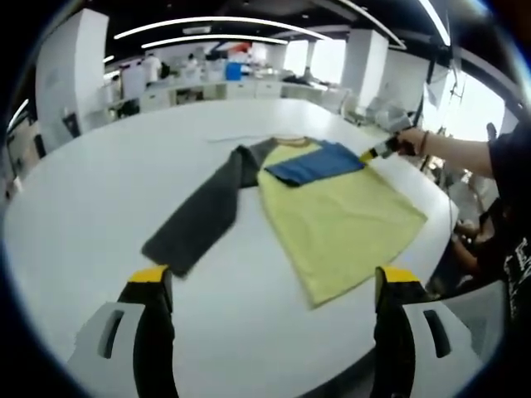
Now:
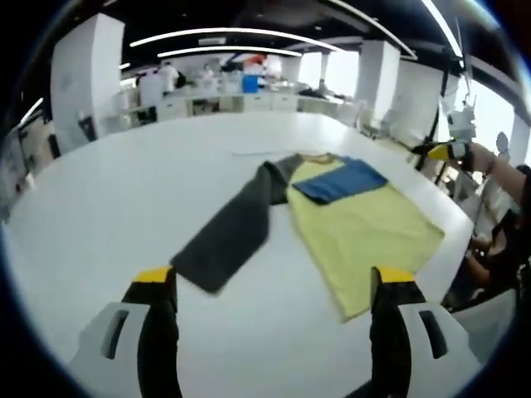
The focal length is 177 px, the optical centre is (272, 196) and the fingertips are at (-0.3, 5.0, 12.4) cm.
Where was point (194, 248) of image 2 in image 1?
[163, 233]
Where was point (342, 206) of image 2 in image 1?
[314, 189]
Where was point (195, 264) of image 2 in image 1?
[163, 249]
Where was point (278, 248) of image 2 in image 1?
[246, 231]
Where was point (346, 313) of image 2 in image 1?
[315, 299]
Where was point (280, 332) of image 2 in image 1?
[246, 316]
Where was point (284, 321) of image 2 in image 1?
[251, 305]
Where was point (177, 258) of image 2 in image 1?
[147, 244]
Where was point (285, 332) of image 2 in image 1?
[251, 316]
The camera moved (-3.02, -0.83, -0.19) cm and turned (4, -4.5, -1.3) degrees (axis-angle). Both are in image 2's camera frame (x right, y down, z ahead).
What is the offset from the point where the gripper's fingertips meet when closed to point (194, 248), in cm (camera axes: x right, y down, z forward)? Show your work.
Match in image 1: (163, 233)
Lens distortion: too large to triangulate
Depth ≈ 24.2 cm
Right of the camera ≈ -11.8 cm
Down from the camera ≈ 7.9 cm
Offset = (right, down, depth) - fingertips = (-11.8, 7.9, 24.2) - (-0.3, 5.0, 12.4) = (-11.5, 2.9, 11.8) cm
Would closing now pinch that exact spot? no
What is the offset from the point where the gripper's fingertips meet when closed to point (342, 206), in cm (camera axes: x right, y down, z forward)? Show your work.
Match in image 1: (314, 189)
Lens distortion: too large to triangulate
Depth ≈ 34.5 cm
Right of the camera ≈ 14.5 cm
Down from the camera ≈ 2.0 cm
Offset = (right, down, depth) - fingertips = (14.5, 2.0, 34.5) - (-0.3, 5.0, 12.4) = (14.8, -3.0, 22.1) cm
Would closing now pinch that exact spot? no
